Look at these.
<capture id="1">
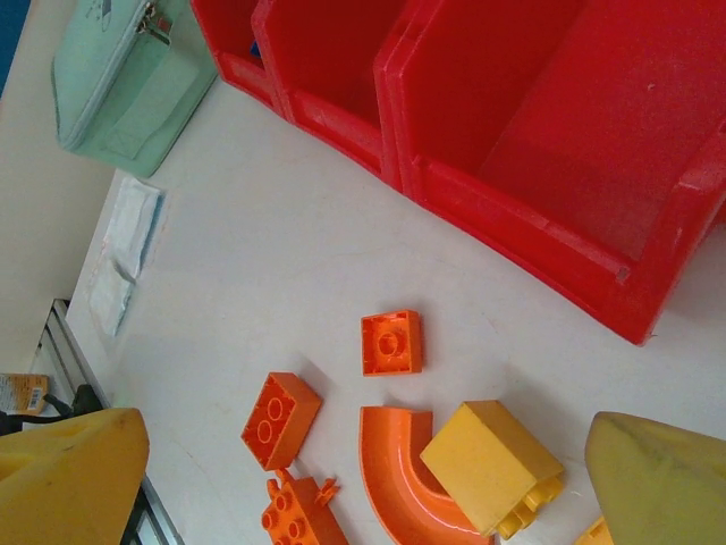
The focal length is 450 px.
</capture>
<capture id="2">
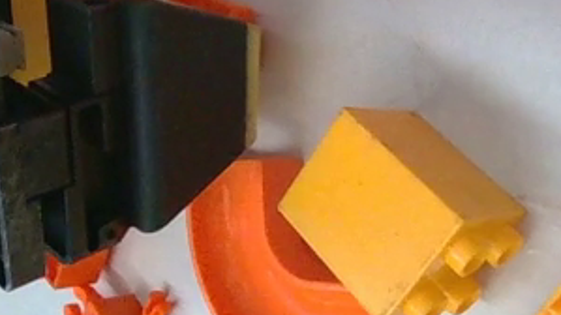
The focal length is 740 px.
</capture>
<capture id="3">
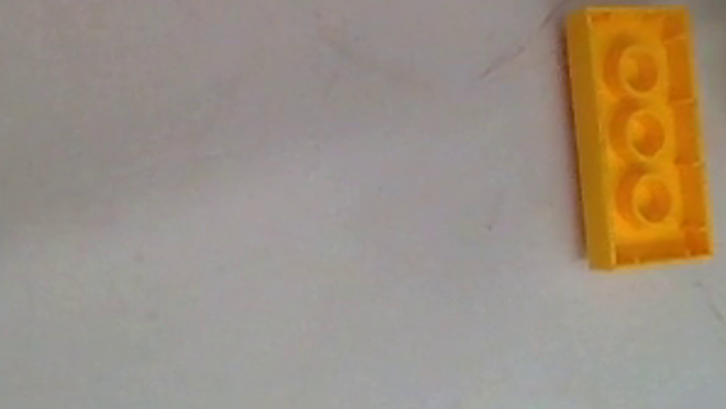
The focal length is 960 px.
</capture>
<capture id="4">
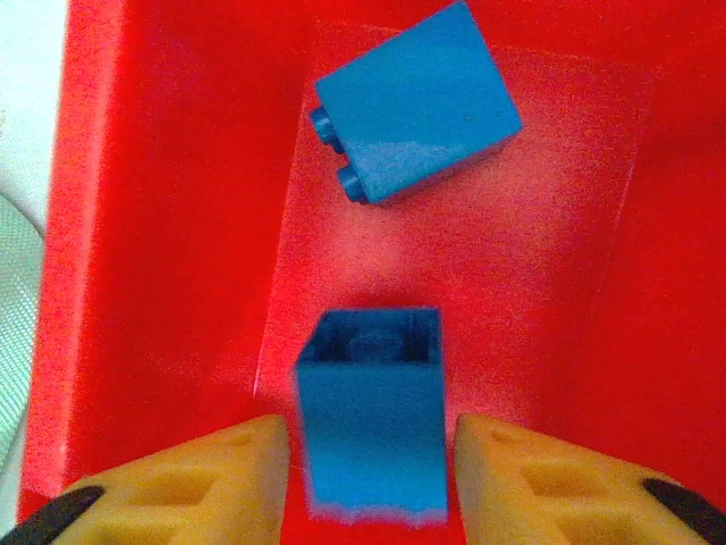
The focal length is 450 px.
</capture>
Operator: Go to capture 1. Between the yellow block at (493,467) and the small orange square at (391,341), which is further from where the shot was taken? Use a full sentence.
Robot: Depth comparison of the small orange square at (391,341) and the yellow block at (493,467): the farther is the small orange square.
